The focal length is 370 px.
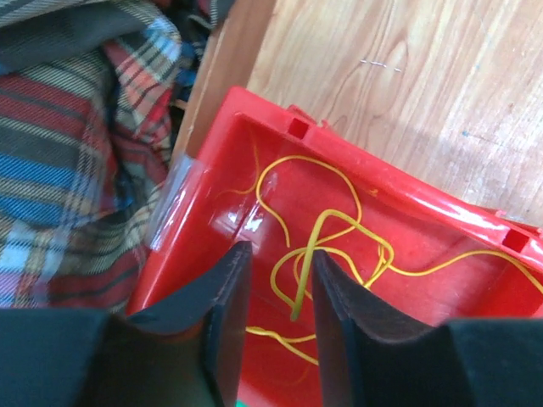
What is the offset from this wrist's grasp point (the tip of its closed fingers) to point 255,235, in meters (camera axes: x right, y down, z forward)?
(-0.014, 0.000, 0.084)

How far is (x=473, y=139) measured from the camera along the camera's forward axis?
7.68 inches

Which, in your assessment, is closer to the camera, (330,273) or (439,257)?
(330,273)

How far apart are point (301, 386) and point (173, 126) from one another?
14.5cm

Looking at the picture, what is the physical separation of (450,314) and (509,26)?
6.19 inches

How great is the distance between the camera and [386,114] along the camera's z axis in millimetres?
208

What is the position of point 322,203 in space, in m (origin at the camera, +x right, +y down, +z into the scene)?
(0.031, 0.000, 0.220)

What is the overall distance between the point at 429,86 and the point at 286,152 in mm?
88

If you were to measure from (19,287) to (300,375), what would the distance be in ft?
0.419

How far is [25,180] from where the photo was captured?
129mm

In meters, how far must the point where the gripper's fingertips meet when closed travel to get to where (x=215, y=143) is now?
0.053

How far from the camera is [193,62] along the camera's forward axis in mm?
192

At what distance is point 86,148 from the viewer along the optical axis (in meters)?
0.145

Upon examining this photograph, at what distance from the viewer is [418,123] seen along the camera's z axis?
20.3cm

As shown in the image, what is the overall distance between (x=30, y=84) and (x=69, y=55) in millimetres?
18

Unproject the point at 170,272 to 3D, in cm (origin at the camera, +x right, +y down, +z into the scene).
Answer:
(-4.8, 3.3, 17.5)

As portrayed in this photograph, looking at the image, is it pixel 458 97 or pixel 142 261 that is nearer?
pixel 142 261

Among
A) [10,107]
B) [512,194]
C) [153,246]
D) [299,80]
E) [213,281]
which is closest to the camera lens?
[213,281]

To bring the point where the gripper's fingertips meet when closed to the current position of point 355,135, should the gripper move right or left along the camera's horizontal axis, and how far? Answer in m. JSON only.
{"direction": "right", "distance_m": 0.046}

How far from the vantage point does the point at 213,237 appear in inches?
7.98

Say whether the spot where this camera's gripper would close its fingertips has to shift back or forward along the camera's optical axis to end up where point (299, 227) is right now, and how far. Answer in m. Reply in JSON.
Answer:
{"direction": "forward", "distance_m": 0.076}

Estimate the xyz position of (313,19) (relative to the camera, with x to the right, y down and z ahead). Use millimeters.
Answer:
(25, -109, 216)

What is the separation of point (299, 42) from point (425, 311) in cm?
17.5

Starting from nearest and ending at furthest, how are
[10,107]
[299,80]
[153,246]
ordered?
[10,107], [153,246], [299,80]

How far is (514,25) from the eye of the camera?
0.608ft

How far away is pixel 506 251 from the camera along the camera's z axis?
12.5cm
